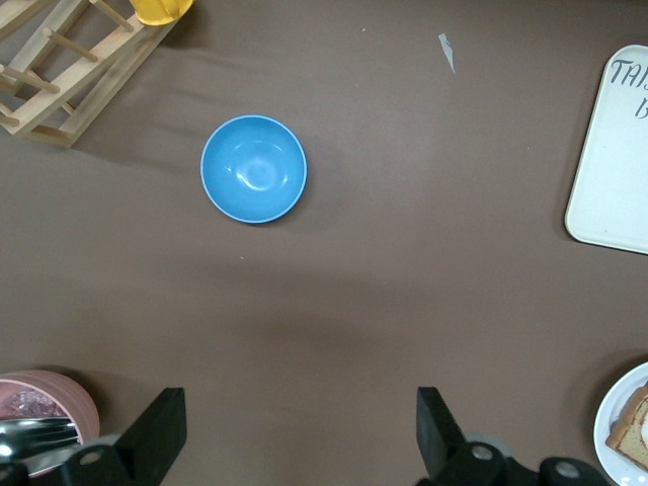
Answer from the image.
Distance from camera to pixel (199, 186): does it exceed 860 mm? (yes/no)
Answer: no
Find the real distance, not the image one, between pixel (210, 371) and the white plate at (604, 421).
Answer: That's roughly 579 mm.
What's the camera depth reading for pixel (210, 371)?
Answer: 582 mm from the camera.
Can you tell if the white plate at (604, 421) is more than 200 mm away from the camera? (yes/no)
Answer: yes
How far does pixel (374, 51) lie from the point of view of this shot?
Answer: Its depth is about 524 mm.
